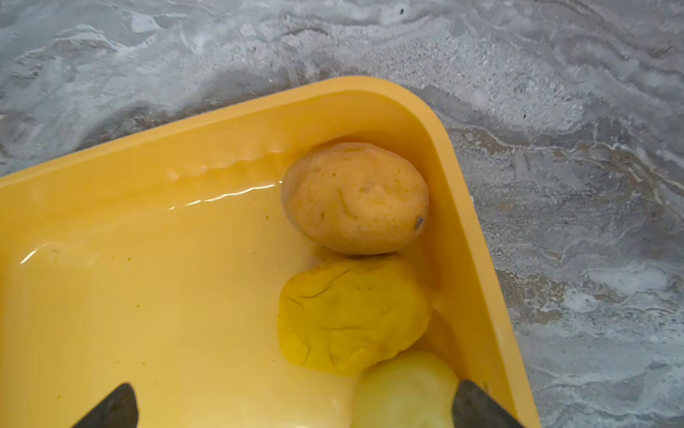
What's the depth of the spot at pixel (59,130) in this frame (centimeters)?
27.2 centimeters
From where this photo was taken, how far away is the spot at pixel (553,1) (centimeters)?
25.9 centimeters
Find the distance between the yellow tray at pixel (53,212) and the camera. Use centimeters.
22.3 centimeters
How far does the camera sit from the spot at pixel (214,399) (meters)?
0.210 meters
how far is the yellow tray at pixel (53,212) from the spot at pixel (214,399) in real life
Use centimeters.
18.2 centimeters
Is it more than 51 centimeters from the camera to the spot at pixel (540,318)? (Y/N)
N
